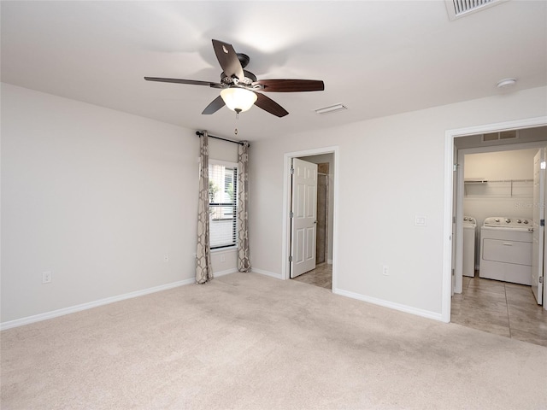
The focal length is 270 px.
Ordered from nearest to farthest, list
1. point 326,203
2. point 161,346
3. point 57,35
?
point 57,35, point 161,346, point 326,203

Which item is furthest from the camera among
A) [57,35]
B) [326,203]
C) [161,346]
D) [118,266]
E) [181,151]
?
[326,203]

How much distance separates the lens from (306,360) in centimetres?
226

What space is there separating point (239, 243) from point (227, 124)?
86.4 inches

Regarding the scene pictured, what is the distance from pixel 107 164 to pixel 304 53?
111 inches

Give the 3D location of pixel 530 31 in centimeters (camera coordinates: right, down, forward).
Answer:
(169, -115, 179)

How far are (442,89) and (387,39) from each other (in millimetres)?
1162

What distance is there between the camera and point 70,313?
315cm

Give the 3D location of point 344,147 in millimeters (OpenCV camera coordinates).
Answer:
(1037, -838, 3939)

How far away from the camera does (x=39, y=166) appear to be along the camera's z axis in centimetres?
296

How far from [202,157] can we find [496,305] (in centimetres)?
463

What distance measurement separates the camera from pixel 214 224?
15.8ft

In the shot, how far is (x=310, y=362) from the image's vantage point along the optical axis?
2229 millimetres

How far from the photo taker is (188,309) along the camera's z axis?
130 inches

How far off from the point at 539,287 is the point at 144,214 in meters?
5.36

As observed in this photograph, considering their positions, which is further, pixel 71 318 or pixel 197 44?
pixel 71 318

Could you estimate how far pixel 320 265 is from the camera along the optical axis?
5773 millimetres

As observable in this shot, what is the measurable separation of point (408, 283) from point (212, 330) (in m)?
2.40

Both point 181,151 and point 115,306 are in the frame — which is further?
point 181,151

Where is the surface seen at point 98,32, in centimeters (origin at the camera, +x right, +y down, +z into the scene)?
(-121, -120, 188)

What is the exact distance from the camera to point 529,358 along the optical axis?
2.32 m

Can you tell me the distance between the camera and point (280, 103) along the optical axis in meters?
3.15

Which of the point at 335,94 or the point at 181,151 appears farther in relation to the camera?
the point at 181,151
